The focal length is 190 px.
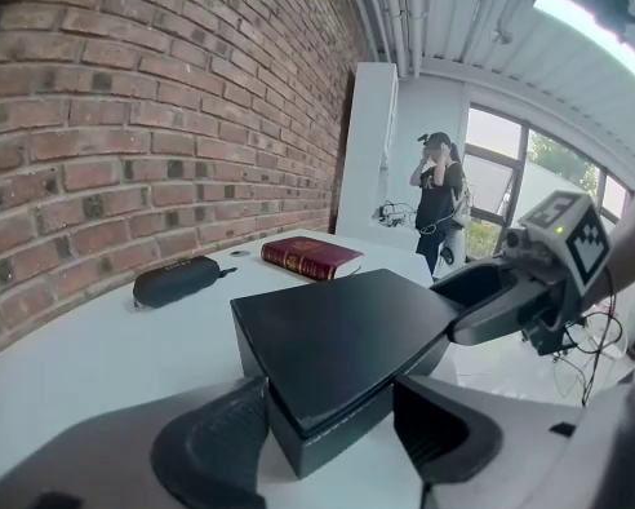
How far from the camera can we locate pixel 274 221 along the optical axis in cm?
82.5

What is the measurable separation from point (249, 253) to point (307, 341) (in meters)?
0.494

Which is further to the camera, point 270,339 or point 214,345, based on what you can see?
point 214,345

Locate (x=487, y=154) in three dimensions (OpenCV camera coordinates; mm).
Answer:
(2075, -1327, 1818)

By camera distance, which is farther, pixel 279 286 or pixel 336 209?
pixel 336 209

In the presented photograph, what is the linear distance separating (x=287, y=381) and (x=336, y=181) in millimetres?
1468

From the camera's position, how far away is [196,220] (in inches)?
19.03

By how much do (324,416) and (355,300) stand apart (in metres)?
0.083

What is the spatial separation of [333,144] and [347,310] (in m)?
1.325

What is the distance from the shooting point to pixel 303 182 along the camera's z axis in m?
0.988

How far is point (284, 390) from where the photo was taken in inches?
2.90

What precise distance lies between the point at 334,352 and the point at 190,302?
0.306 meters

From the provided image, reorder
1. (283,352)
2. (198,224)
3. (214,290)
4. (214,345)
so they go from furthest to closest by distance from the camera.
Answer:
(198,224)
(214,290)
(214,345)
(283,352)

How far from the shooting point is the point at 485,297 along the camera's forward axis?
17.8 centimetres

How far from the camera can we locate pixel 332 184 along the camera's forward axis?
134.7 cm

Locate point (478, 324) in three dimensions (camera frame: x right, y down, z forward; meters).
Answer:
(0.128, 0.053, 0.119)

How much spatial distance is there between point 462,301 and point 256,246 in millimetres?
584

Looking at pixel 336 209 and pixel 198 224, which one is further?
pixel 336 209

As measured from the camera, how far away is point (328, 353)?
9.5 cm

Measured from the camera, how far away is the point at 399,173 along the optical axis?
7.040 ft

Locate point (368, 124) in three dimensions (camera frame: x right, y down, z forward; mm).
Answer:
(326, -878, 1168)

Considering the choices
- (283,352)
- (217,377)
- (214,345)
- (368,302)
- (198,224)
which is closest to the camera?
(283,352)

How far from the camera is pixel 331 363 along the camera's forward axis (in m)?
0.090
